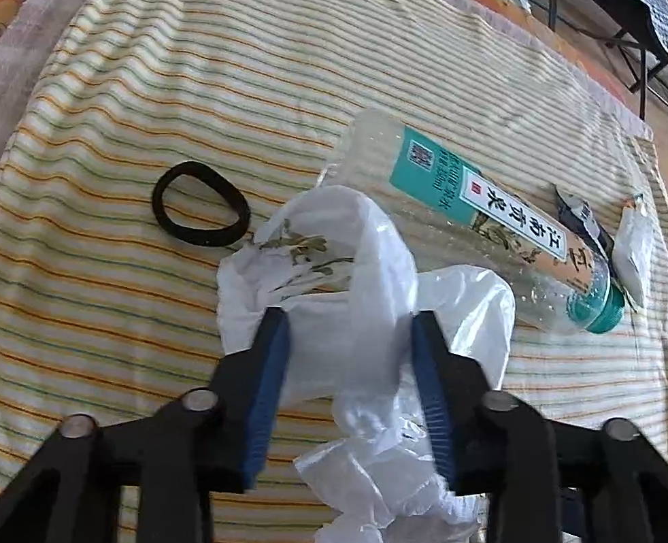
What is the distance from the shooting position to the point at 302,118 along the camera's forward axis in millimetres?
202

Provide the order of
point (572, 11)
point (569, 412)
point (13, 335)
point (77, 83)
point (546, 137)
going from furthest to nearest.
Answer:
1. point (572, 11)
2. point (546, 137)
3. point (569, 412)
4. point (77, 83)
5. point (13, 335)

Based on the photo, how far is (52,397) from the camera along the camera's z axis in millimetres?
122

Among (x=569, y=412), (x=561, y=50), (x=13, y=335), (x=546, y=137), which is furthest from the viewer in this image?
(x=561, y=50)

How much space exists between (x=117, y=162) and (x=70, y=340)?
7.7cm

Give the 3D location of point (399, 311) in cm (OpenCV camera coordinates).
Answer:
(1.8, 1.1, 11.6)

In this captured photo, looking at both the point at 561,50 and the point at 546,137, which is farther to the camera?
the point at 561,50

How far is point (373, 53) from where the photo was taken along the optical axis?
23.9 cm

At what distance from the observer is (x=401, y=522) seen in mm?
135

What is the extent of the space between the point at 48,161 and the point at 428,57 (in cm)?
24.5

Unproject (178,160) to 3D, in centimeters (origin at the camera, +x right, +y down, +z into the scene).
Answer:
(-6.8, -4.6, 16.9)

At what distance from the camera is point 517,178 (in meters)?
0.253

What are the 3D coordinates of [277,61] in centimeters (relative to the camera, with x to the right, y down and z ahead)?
(-3.2, -11.4, 20.8)

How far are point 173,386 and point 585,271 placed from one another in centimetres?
18.4

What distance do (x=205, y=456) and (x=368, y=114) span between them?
0.135 meters

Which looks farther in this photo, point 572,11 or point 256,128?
point 572,11

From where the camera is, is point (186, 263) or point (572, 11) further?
point (572, 11)

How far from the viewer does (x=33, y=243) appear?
0.132 metres

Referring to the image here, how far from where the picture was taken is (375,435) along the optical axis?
12.6 cm

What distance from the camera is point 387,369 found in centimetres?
11.6

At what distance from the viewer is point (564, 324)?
22.2 centimetres

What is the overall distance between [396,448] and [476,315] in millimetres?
52

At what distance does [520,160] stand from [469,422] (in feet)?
0.774
